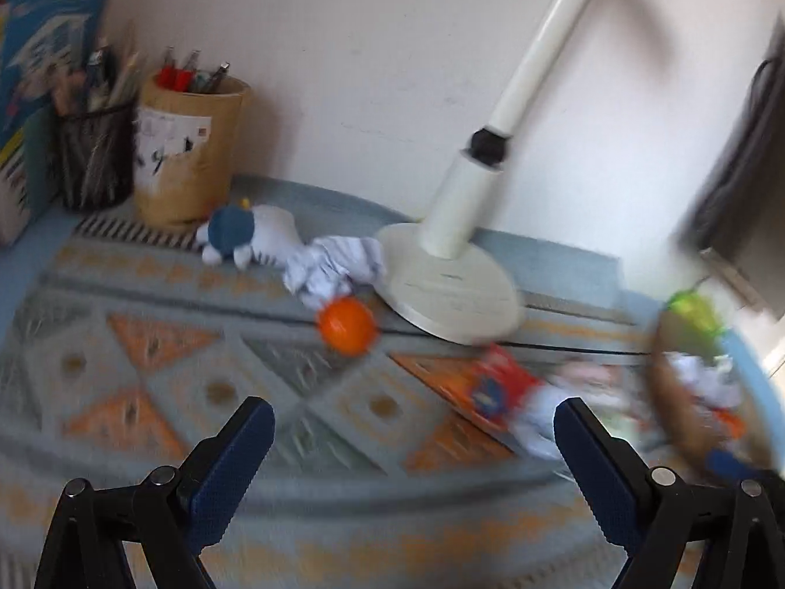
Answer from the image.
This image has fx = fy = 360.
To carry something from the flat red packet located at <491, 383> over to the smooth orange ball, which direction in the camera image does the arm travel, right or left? left
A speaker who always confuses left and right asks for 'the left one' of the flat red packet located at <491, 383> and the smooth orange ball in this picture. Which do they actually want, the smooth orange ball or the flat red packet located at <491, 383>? the flat red packet
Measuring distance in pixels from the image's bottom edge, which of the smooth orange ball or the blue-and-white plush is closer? the smooth orange ball
